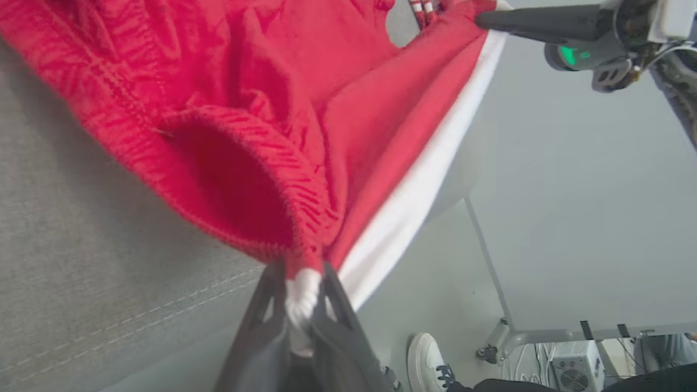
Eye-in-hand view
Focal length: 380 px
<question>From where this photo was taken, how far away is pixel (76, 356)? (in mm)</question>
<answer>Roughly 123 millimeters.</answer>
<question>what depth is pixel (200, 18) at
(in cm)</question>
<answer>About 16 centimeters.</answer>
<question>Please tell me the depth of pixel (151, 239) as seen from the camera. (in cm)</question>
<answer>It's roughly 15 centimeters from the lens.</answer>
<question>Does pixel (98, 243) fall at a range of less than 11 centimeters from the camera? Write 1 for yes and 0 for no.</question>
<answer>0</answer>
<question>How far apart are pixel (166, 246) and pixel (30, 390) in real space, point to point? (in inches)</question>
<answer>Best guess: 3 inches.</answer>
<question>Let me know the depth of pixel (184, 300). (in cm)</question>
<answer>I'd estimate 16 centimeters.</answer>
